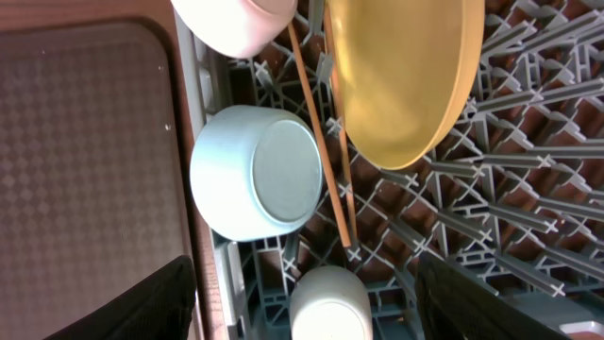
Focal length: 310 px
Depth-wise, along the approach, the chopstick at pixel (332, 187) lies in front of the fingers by 6 inches.
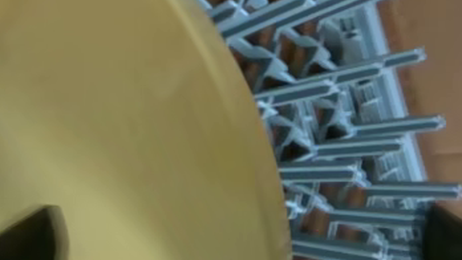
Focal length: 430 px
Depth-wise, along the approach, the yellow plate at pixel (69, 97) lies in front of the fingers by 2 inches.
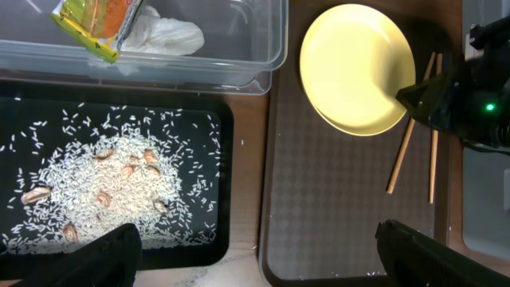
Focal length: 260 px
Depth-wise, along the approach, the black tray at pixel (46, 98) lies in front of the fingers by 8 inches.
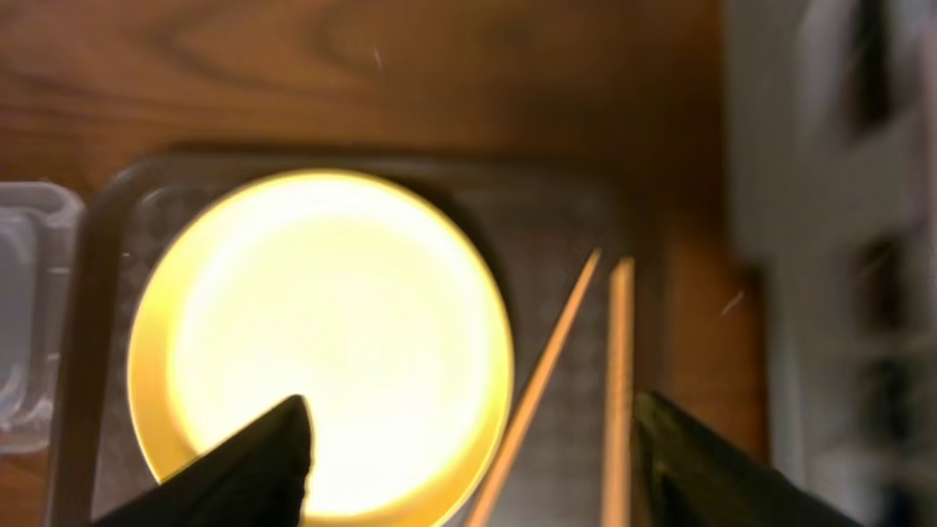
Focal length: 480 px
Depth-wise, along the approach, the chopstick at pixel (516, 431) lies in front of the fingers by 4 inches.
